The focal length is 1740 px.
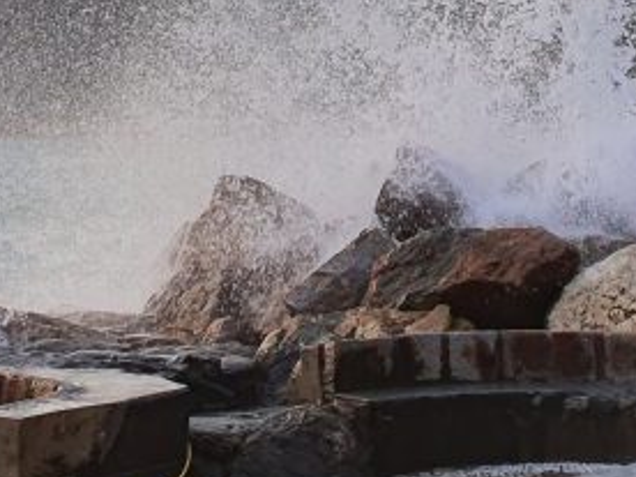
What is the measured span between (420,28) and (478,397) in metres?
9.24

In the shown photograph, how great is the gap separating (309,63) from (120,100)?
11470 millimetres

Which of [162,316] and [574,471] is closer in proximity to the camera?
[574,471]

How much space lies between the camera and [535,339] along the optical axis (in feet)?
33.6

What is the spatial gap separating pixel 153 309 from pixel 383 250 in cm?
355

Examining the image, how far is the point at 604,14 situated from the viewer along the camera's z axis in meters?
17.0

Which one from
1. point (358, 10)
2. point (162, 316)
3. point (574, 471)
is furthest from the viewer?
point (358, 10)

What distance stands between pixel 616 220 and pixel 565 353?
4.01m

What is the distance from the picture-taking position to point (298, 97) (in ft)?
69.6

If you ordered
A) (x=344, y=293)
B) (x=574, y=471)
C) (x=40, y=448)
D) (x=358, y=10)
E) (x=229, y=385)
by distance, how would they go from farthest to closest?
1. (x=358, y=10)
2. (x=344, y=293)
3. (x=229, y=385)
4. (x=574, y=471)
5. (x=40, y=448)

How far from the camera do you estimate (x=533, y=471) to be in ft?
31.4

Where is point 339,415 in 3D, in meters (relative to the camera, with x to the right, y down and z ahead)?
(0.12, 0.98, 9.72)

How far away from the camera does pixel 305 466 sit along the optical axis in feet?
31.2

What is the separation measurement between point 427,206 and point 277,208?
225cm

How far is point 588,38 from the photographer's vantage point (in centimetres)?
1686

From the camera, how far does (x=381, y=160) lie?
1806 centimetres

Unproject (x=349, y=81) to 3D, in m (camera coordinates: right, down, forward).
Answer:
(0.35, -1.77, 19.58)

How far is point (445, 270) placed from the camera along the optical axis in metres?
11.8

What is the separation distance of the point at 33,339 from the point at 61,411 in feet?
19.0

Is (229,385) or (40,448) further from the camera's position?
(229,385)

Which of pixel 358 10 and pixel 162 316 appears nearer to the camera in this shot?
pixel 162 316

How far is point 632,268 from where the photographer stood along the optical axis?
10.9 m

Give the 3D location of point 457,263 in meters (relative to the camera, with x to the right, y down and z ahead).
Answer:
(0.93, 0.17, 11.57)
